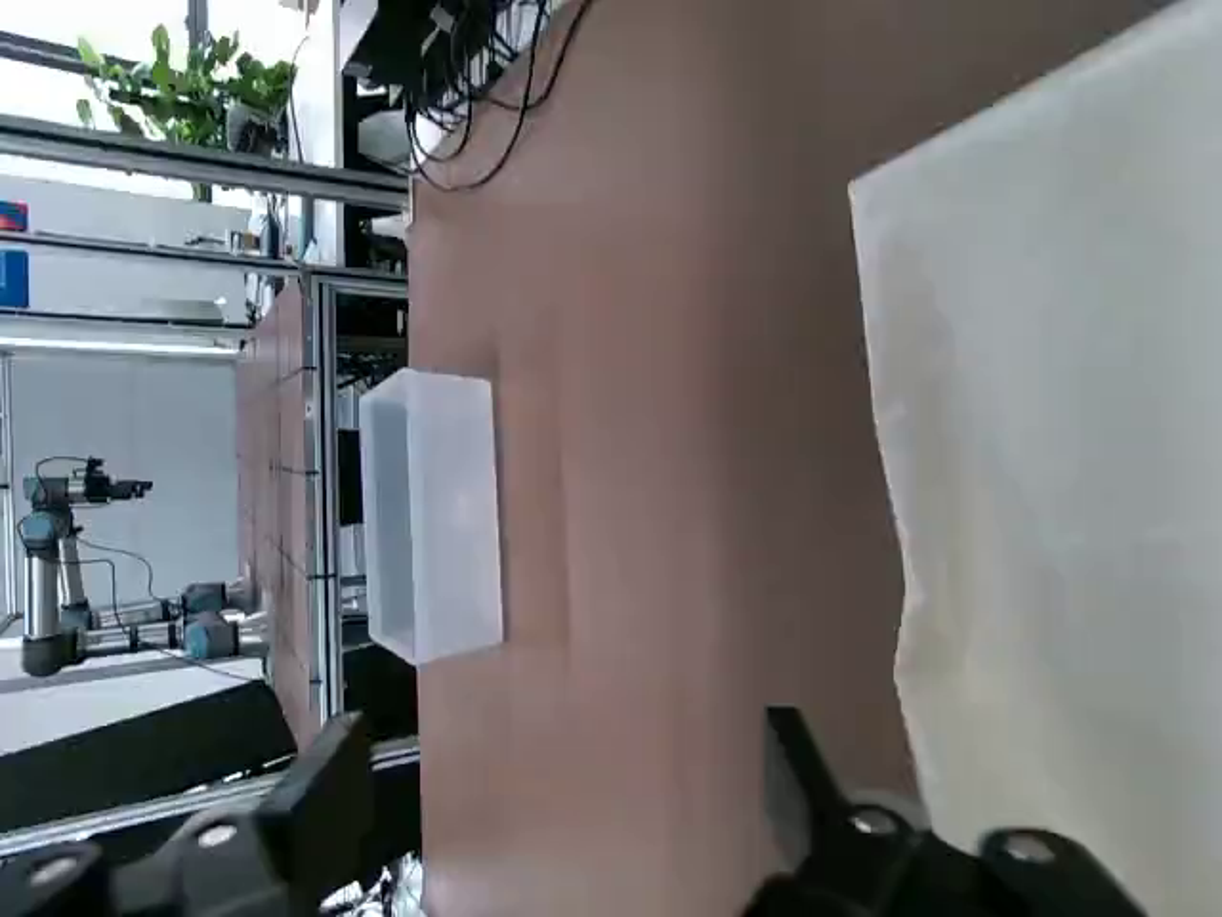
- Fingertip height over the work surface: 24.2 centimetres
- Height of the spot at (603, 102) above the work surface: 0.0 centimetres
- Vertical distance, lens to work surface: 31.4 centimetres
